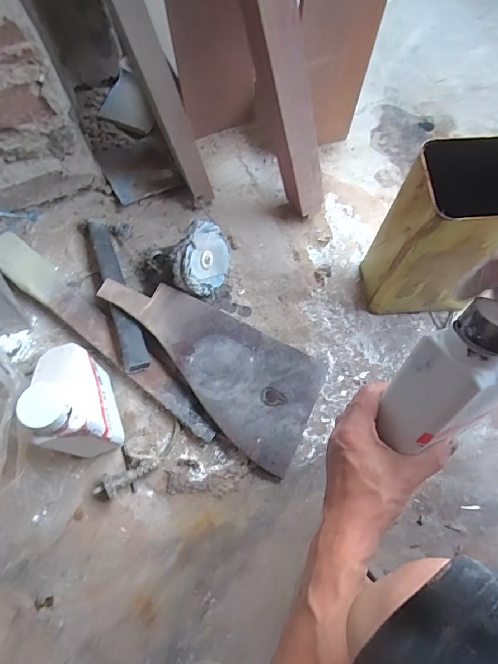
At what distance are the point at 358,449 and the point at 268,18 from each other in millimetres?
461

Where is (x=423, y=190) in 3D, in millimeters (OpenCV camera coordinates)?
(190, -154, 432)

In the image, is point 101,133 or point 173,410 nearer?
point 173,410

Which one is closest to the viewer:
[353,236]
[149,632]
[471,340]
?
[471,340]

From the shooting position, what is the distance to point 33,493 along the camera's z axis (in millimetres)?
490

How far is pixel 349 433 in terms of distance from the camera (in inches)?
13.81

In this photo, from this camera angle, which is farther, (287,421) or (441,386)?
(287,421)

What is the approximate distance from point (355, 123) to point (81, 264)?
575mm

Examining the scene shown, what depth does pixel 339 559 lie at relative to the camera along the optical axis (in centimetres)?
30.4

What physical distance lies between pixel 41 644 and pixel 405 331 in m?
0.635

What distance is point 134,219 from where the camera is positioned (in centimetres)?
67.7

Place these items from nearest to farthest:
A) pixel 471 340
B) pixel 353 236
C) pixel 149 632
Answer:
pixel 471 340
pixel 149 632
pixel 353 236

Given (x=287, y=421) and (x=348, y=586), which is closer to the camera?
(x=348, y=586)

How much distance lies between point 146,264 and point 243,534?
426 millimetres

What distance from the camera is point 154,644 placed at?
18.39 inches

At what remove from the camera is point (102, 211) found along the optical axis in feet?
2.217

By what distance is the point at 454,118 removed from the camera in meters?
0.761

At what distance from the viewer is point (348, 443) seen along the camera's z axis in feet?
1.137

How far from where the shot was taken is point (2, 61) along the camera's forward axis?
0.458 m

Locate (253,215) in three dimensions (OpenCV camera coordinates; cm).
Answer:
(0.7, -20.5, 70.0)

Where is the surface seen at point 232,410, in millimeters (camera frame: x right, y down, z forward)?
(-23, 109, 552)

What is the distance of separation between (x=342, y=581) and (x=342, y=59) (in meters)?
0.662

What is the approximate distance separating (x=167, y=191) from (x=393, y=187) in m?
0.406
